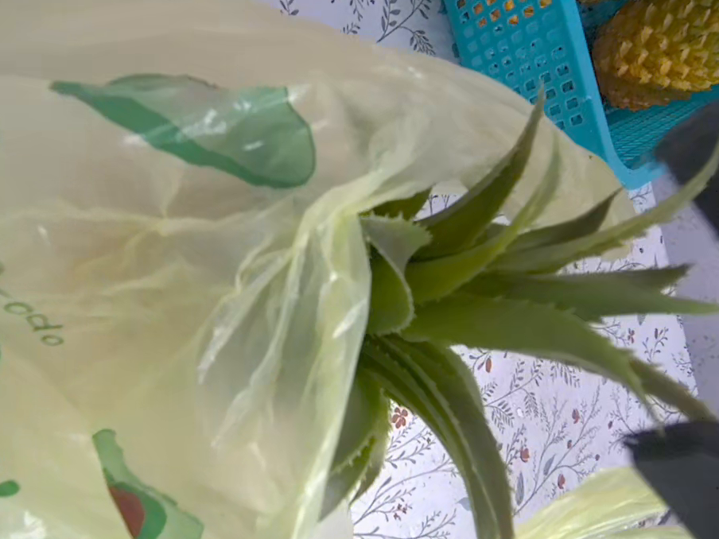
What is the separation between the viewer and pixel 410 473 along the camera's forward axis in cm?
36.0

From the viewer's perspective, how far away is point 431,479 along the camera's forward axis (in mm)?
373

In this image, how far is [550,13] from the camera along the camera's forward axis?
0.36 meters

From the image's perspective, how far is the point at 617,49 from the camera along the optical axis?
53.8 centimetres

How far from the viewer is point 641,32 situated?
1.709ft

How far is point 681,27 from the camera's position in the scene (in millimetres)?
503

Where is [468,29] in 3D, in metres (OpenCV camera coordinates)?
(0.074, -0.164, 0.416)

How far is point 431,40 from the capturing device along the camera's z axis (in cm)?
41.3

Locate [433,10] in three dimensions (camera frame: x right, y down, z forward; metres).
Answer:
(0.049, -0.179, 0.418)

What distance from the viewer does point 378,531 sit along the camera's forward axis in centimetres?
33.7

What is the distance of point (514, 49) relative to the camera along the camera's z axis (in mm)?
391
